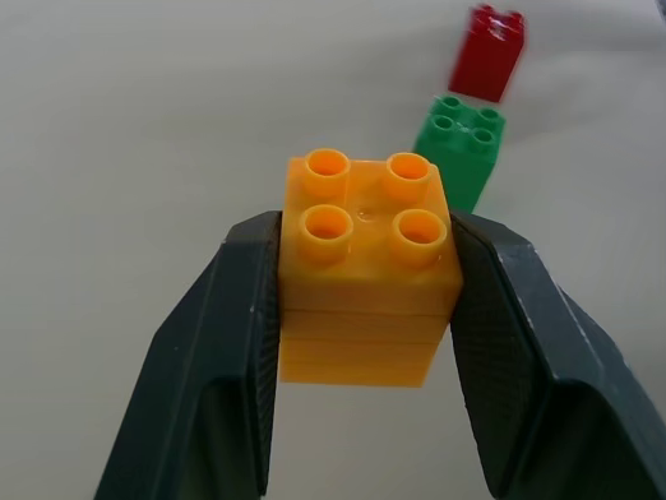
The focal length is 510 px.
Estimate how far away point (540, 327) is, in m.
0.06
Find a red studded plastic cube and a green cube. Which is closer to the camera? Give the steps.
Red studded plastic cube: at (494, 41), depth ≈ 25.2 cm
Green cube: at (459, 135), depth ≈ 19.2 cm
Depths: 19.2 < 25.2
Answer: green cube
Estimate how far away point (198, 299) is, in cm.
6.9
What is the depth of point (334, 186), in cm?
9.4
